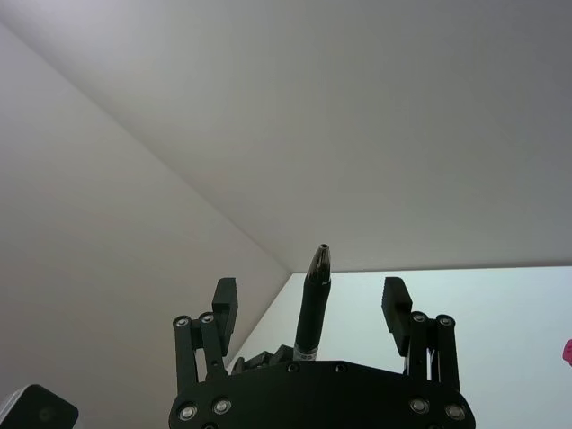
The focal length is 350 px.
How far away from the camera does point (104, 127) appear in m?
0.846

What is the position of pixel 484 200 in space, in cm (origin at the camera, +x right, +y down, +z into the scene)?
(21.0, -1.5, 37.1)

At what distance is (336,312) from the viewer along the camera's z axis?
668 mm

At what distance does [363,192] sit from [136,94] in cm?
48.5

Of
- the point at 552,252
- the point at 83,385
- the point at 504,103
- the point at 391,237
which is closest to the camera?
the point at 504,103

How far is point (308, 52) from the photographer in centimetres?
35.4

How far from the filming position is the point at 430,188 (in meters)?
0.406

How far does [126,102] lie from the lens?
739mm

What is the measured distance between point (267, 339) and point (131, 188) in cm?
48.4

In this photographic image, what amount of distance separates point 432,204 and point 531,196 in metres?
0.109

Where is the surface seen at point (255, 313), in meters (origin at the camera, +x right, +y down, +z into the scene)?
(-0.080, 0.262, 0.937)

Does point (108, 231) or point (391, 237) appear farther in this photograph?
point (108, 231)

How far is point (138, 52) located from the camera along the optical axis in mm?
547

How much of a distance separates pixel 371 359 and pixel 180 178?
0.642m

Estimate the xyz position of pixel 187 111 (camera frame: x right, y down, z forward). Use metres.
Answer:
(-0.169, -0.178, 0.606)

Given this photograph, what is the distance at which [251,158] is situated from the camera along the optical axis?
60.9cm

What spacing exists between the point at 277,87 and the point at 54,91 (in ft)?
2.181

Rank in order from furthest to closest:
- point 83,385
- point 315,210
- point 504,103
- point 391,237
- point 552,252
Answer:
point 83,385
point 315,210
point 391,237
point 552,252
point 504,103

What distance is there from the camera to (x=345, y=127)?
1.341 feet

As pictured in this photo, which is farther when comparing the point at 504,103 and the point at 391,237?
the point at 391,237

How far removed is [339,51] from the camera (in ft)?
1.089

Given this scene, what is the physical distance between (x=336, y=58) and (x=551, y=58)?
17.3 cm

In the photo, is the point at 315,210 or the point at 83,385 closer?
the point at 315,210
